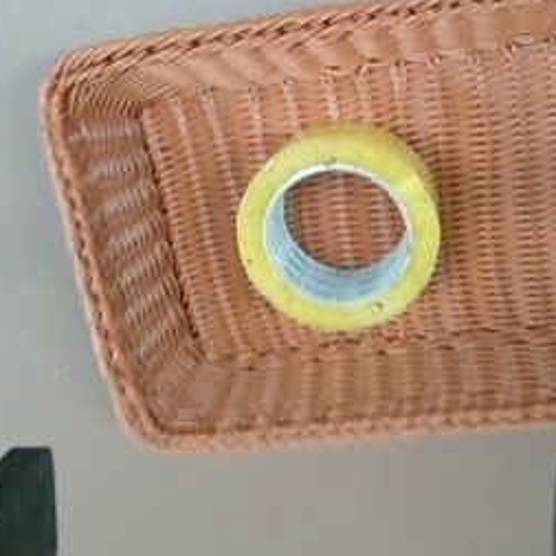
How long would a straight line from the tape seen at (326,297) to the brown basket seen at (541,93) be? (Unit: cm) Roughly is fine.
About 17 cm apart.
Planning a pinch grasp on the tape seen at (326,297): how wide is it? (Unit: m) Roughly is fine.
Somewhere near 0.11 m.
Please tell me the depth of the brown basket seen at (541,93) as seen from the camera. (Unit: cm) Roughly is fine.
Looks like 49 cm.
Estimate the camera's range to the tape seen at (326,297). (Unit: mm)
490 mm.
